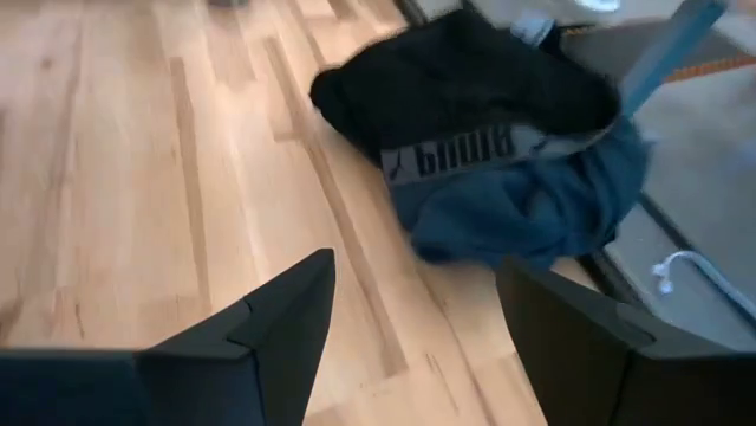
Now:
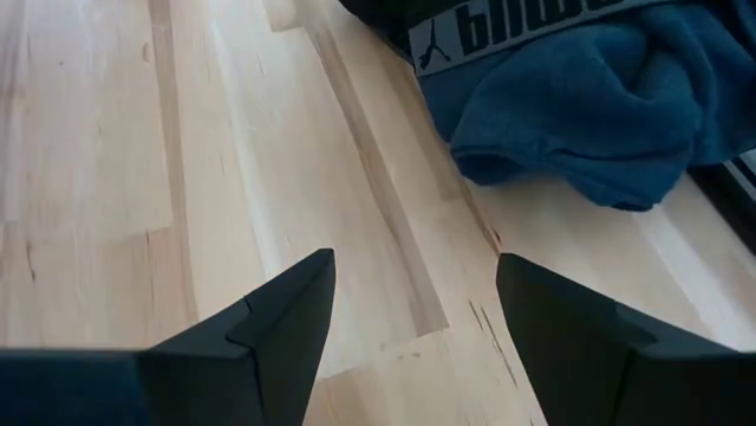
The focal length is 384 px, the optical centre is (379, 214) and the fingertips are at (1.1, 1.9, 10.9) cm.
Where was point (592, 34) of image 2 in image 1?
[498, 175]
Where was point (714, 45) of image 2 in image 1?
[570, 187]
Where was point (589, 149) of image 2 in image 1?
[499, 248]
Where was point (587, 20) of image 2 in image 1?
[496, 166]
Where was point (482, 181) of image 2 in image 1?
[433, 261]
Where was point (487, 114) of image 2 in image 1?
[435, 218]
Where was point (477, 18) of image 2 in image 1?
[429, 155]
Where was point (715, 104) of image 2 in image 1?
[572, 223]
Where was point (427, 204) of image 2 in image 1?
[393, 279]
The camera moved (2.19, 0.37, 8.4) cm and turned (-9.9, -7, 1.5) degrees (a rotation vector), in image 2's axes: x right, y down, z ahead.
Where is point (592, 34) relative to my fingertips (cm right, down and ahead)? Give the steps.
Same point in image 1: (498, 175)
Lens distortion: small
Corrected for the turn = (498, 175) rotated by (9.9, 7, -1.5) degrees = (555, 98)
Shift in y = 98 - 34 = 64 px
Pixels from centre = 98 - 214 = -116 px
Depth = (focal length * move down - pixels from centre * move ahead) / shift = (384 * 0.37 - (-116) * 8.4) / 64 = (142.08 - (-974.4)) / 64 = 1116.48 / 64 = 17.4 cm
Right of the camera: about 9.8 cm
Down from the camera: about -8.3 cm
From the fingertips = (right, down, depth) - fingertips = (9.8, -8.3, 17.4) - (1.1, 1.9, 10.9) = (8.7, -10.2, 6.5) cm
Would the fingertips close on that exact spot? no
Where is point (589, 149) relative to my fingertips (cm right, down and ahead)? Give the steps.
Same point in image 1: (499, 248)
Lens distortion: small
Corrected for the turn = (499, 248) rotated by (9.9, 7, -1.5) degrees = (553, 177)
Shift in x = 553 - 589 = -36 px
Pixels from centre = 553 - 379 = 174 px
Depth = (focal length * move right - pixels from centre * move ahead) / shift = (384 * 2.19 - 174 * 8.4) / (-36) = (840.96 - 1461.6) / (-36) = -620.64 / (-36) = 17.2 cm
Right of the camera = (x - centre x) * depth / focal length = (589 - 379) * 17.2 / 384 = 9.4 cm
Down from the camera = (y - centre y) * depth / focal length = (149 - 214) * 17.2 / 384 = -2.9 cm
From the fingertips = (right, down, depth) - fingertips = (9.4, -2.9, 17.2) - (1.1, 1.9, 10.9) = (8.3, -4.8, 6.3) cm
Would the fingertips close on that exact spot? no
